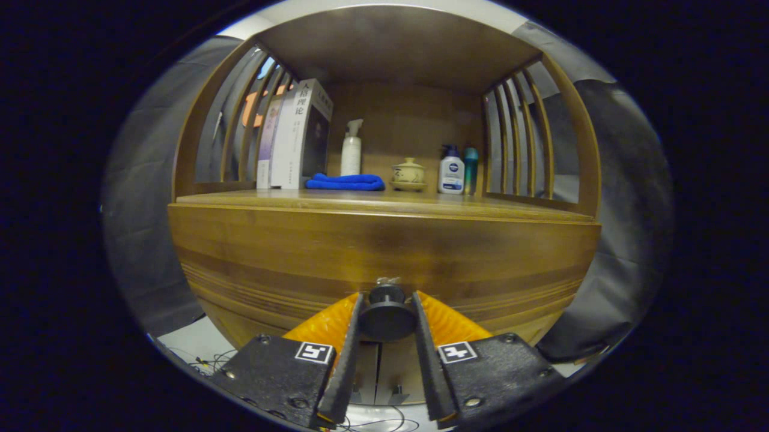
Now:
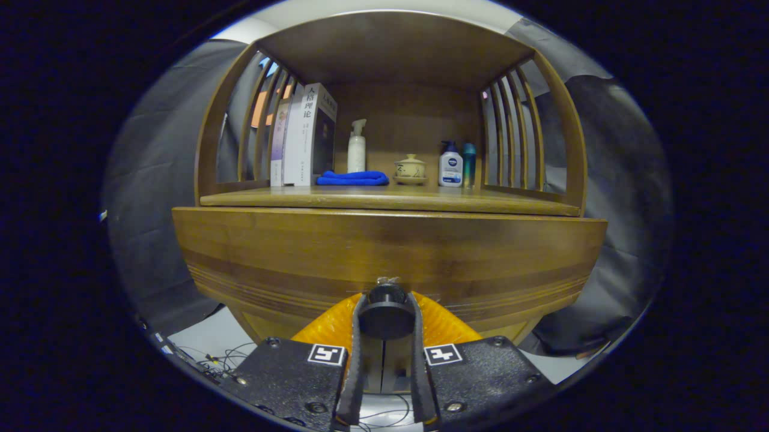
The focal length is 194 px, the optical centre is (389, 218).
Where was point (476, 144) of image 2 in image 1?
[478, 149]
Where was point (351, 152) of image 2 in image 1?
[345, 154]
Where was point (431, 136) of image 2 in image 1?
[431, 140]
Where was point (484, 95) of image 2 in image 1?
[486, 98]
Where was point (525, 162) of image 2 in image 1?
[533, 169]
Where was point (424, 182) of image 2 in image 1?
[423, 188]
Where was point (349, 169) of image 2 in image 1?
[343, 172]
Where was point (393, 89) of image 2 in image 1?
[392, 89]
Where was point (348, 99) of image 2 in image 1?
[345, 98]
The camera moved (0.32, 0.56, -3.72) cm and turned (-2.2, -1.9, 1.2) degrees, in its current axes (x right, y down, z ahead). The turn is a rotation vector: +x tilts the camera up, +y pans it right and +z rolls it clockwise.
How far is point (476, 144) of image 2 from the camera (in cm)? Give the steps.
Match in image 1: (478, 149)
Lens distortion: too large to triangulate
Depth by eye ~ 48.1 cm
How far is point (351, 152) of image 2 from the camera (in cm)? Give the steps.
Match in image 1: (345, 154)
Lens distortion: too large to triangulate
Depth by eye ~ 46.1 cm
